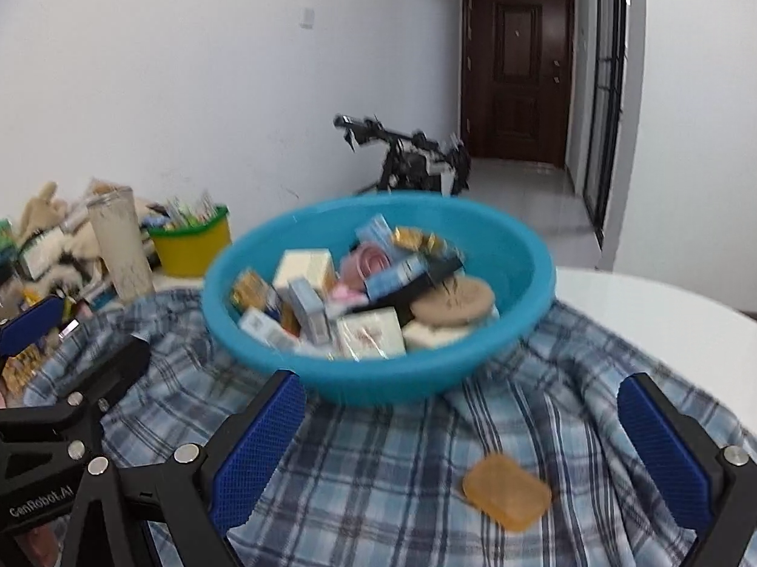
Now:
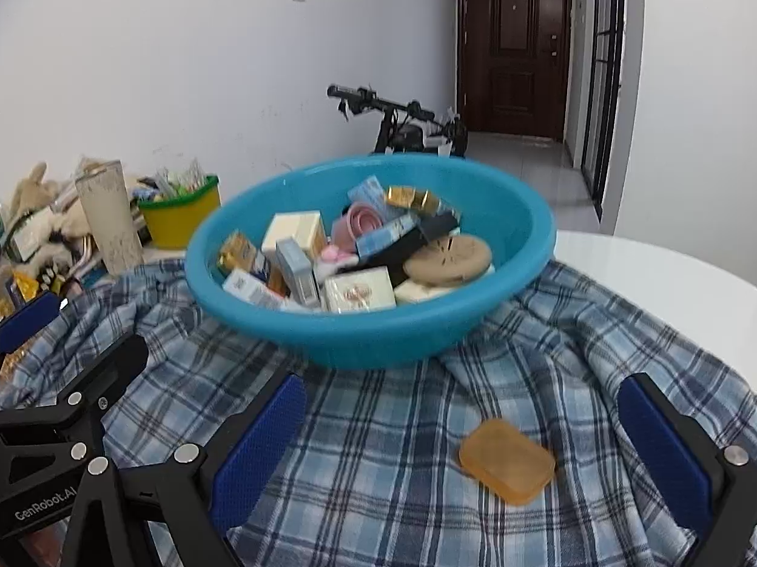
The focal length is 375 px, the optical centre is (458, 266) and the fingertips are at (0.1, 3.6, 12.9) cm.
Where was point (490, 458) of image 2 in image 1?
[492, 488]
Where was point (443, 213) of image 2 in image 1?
[449, 255]
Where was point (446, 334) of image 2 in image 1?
[452, 375]
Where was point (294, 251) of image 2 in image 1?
[306, 290]
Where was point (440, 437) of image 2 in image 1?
[445, 469]
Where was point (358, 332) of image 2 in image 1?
[371, 376]
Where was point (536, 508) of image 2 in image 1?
[534, 535]
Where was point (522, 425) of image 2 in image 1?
[521, 459]
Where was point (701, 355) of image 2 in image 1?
[693, 391]
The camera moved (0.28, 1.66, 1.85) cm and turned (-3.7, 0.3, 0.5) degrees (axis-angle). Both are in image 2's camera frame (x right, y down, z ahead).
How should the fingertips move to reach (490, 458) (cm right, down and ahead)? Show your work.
Match in image 1: (492, 488)
Lens distortion: too large to triangulate
Depth ≈ 21.3 cm
Right of the camera ≈ 2.1 cm
Down from the camera ≈ 12.1 cm
Offset = (right, down, depth) - fingertips = (2.1, 12.1, 21.3) - (0.1, 3.6, 12.9) = (2.0, 8.5, 8.4) cm
Between the fingers? no
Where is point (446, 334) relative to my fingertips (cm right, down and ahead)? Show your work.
Match in image 1: (452, 375)
Lens distortion: too large to triangulate
Depth ≈ 28.0 cm
Right of the camera = (x - centre x) × depth / focal length = (446 - 458) × 28.0 / 375 = -0.9 cm
Down from the camera = (y - centre y) × depth / focal length = (334 - 266) × 28.0 / 375 = 5.1 cm
Offset = (right, down, depth) - fingertips = (-0.9, 5.1, 28.0) - (0.1, 3.6, 12.9) = (-1.0, 1.5, 15.1) cm
Between the fingers? no
